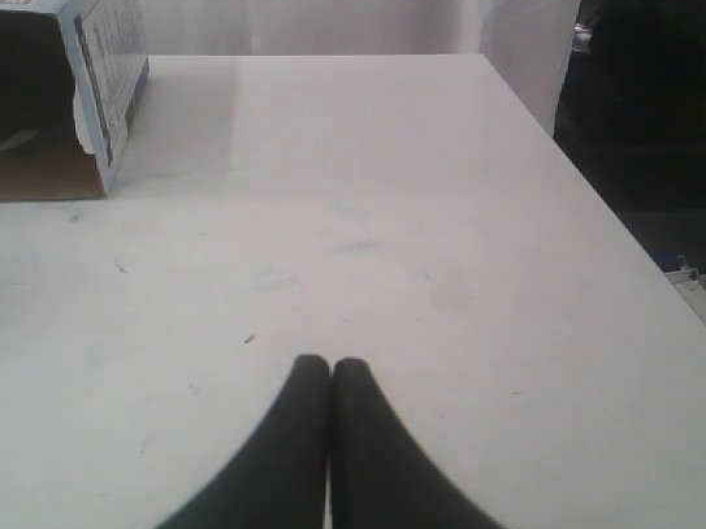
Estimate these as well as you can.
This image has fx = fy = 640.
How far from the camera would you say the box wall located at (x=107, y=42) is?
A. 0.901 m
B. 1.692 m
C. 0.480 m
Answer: C
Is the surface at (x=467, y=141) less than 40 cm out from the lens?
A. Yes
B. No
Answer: B
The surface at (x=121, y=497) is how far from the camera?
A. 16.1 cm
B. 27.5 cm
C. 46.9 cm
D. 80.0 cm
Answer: B
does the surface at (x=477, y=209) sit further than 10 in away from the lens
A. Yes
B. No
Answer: A
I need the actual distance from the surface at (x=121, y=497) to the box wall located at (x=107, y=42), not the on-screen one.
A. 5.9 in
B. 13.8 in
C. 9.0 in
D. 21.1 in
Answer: B
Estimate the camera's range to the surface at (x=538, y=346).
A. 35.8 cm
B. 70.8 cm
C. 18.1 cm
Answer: A
